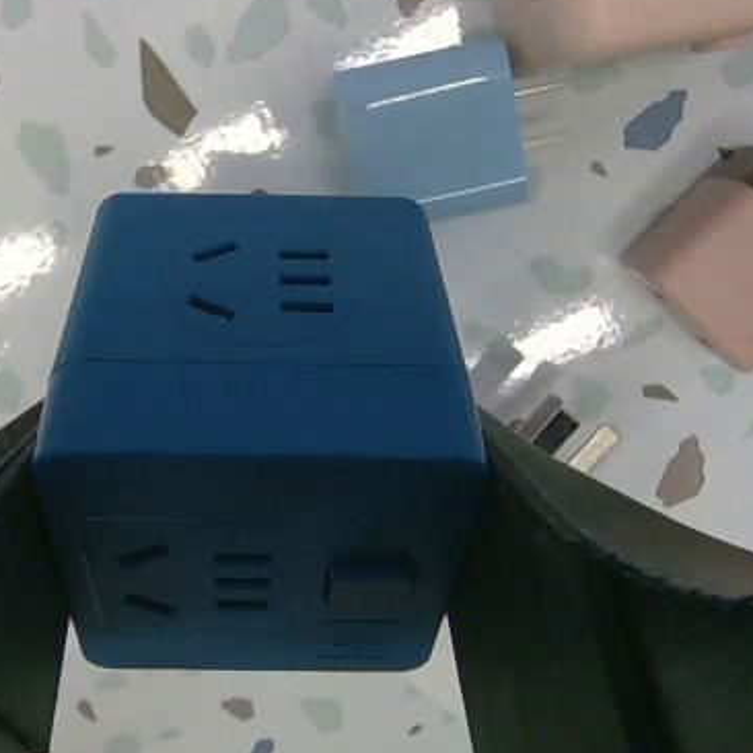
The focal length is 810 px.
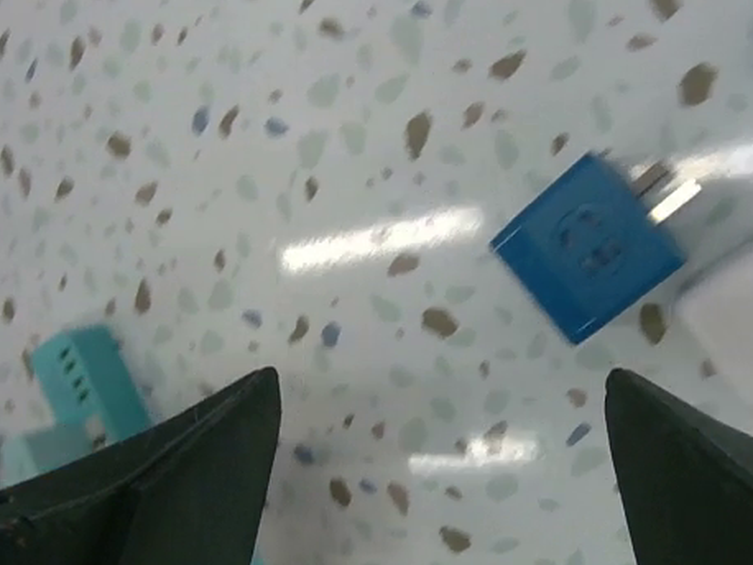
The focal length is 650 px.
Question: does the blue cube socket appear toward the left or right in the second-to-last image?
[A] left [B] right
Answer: [A] left

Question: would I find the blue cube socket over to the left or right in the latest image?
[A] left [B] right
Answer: [B] right

